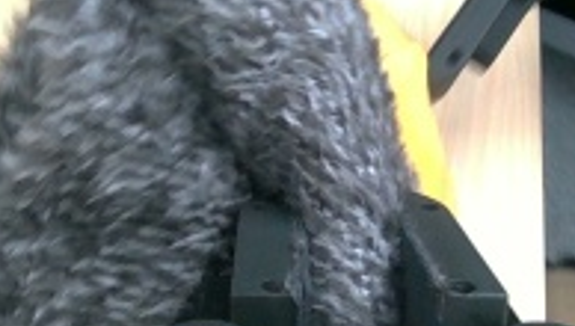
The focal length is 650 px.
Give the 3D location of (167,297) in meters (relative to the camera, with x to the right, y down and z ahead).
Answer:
(-0.017, 0.019, 0.092)

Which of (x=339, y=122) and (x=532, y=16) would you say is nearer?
(x=339, y=122)

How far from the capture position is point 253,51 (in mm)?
86

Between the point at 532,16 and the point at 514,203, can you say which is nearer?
the point at 514,203

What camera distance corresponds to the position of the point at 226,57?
87 millimetres

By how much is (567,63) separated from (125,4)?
165.2 centimetres

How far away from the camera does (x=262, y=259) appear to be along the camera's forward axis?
0.080m

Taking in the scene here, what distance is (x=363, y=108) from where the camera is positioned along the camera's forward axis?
0.294 ft

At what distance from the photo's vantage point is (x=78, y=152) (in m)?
0.088

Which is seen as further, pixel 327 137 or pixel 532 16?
pixel 532 16

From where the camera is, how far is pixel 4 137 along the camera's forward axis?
9.0 centimetres

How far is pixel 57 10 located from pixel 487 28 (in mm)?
102

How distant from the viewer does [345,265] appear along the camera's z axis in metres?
0.086

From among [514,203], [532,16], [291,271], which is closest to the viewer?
[291,271]

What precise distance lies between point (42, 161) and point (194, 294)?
0.028 m

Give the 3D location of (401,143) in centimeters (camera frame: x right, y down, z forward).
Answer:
(1.7, -0.3, 9.7)

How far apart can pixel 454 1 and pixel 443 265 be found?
1.153 feet

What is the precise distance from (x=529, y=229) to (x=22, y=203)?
0.252 metres

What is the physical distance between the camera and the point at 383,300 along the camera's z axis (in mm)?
86

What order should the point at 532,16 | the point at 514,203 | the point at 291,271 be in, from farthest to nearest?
the point at 532,16
the point at 514,203
the point at 291,271

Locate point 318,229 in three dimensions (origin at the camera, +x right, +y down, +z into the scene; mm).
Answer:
(4, 9, 88)

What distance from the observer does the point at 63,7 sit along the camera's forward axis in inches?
3.49
